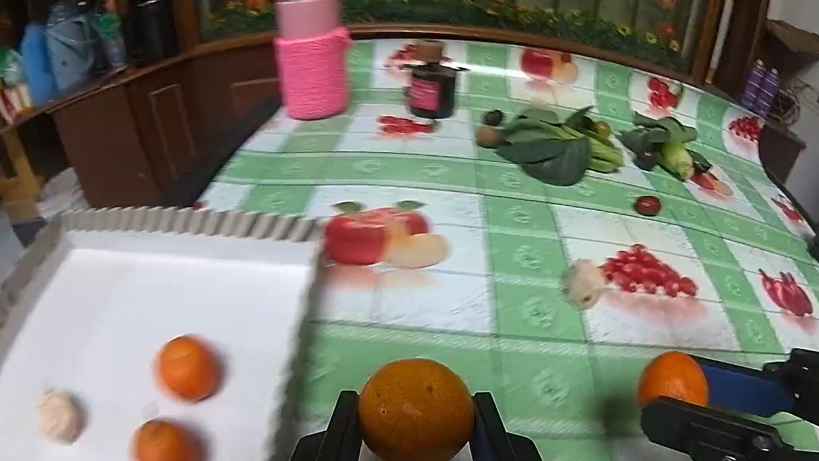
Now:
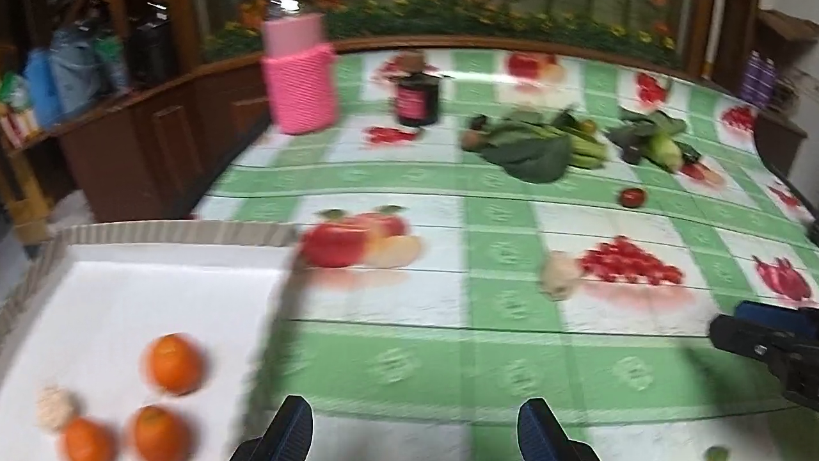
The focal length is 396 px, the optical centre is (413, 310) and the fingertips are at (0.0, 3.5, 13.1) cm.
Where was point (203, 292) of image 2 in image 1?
[215, 287]
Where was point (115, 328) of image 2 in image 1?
[119, 325]
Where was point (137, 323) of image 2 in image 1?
[144, 321]
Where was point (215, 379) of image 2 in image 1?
[230, 385]
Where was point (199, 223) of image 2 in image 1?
[212, 212]
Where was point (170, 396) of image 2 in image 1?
[183, 403]
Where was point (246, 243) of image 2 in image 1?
[263, 236]
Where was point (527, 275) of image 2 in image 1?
[550, 281]
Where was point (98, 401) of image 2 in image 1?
[103, 407]
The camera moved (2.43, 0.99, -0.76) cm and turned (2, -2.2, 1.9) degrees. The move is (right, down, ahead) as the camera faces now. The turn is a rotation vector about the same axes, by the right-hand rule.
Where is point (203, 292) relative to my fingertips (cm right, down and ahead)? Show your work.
Match in image 1: (215, 287)
Lens distortion: too large to triangulate
Depth by eye ≈ 23.5 cm
Right of the camera ≈ -13.9 cm
Down from the camera ≈ -1.2 cm
Offset = (right, down, depth) − fingertips = (-13.9, -1.2, 23.5) − (0.0, 3.5, 13.1) = (-13.9, -4.7, 10.4) cm
Between the fingers? no
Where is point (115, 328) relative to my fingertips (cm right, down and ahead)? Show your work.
Match in image 1: (119, 325)
Lens distortion: too large to triangulate
Depth by eye ≈ 20.8 cm
Right of the camera ≈ -19.9 cm
Down from the camera ≈ 1.2 cm
Offset = (right, down, depth) − fingertips = (-19.9, 1.2, 20.8) − (0.0, 3.5, 13.1) = (-19.9, -2.3, 7.7) cm
Between the fingers? no
